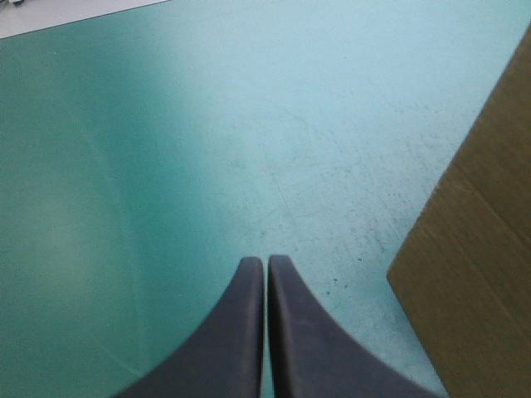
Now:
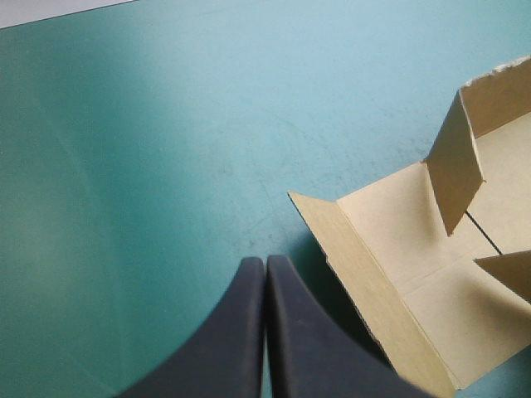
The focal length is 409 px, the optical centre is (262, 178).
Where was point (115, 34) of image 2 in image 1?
[136, 35]
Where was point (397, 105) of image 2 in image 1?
[407, 101]
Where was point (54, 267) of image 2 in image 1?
[77, 253]
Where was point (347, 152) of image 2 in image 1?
[357, 146]
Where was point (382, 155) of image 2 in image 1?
[391, 149]
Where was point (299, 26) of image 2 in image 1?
[312, 25]
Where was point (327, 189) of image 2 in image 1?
[336, 182]
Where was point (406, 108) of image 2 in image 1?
[416, 104]
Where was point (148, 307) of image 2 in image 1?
[164, 291]
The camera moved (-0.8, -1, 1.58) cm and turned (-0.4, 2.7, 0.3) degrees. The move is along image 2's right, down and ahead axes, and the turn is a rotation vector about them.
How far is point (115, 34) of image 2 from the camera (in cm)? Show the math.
In image 1: (136, 35)
Lens distortion: small
Corrected for the turn = (136, 35) rotated by (0.4, -2.7, -0.3) degrees = (113, 30)
Shift in y = 30 − 34 = -4 px, too small to triangulate
Estimated depth ≈ 52.9 cm
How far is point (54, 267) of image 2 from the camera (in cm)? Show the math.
In image 1: (77, 253)
Lens distortion: small
Corrected for the turn = (77, 253) rotated by (0.4, -2.7, -0.3) degrees = (54, 253)
Shift in y = 253 − 267 = -14 px
Pixels from centre = 253 − 178 = 75 px
Depth = (focal length × move down − pixels from centre × move ahead) ÷ shift = (409 × (-1) − 75 × 1.58) ÷ (-14) = (-409 − 118.5) ÷ (-14) = -527.5 ÷ (-14) = 37.7 cm
